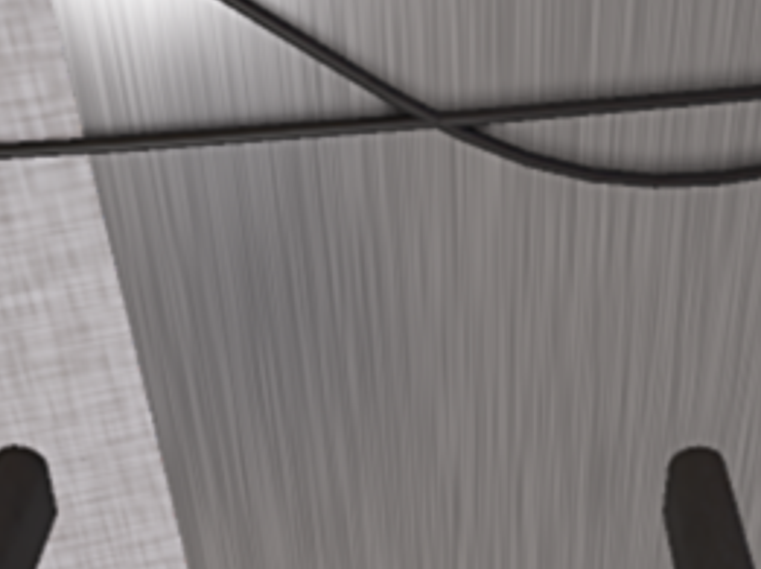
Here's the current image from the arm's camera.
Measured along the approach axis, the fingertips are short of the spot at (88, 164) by 16.5 centimeters.
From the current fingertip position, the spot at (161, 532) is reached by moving 7.6 centimeters to the left, 18.4 centimeters down and 17.1 centimeters forward.
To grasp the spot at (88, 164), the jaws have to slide left.
